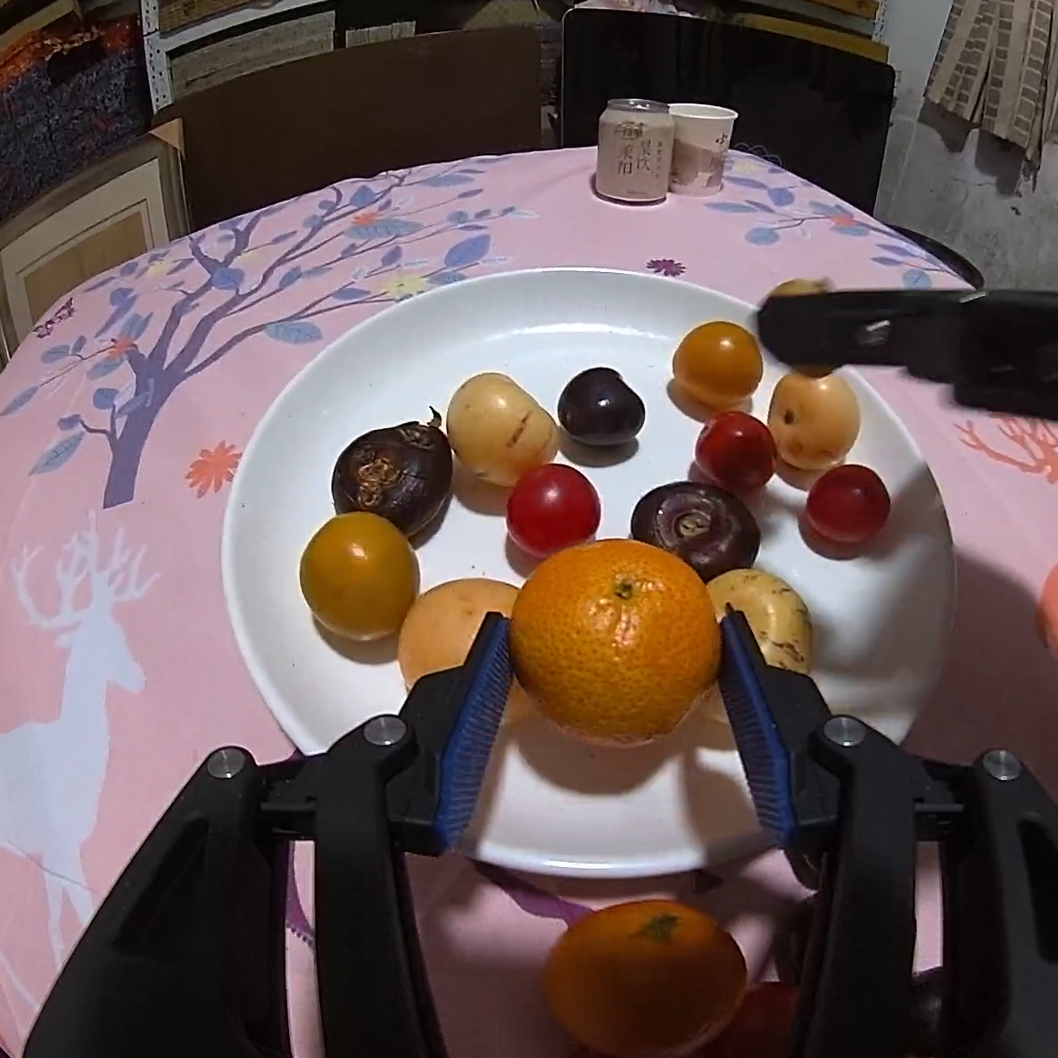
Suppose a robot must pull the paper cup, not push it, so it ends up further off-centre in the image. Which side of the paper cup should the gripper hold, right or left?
right
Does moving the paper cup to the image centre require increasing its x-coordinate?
no
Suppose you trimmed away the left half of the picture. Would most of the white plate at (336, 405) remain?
no
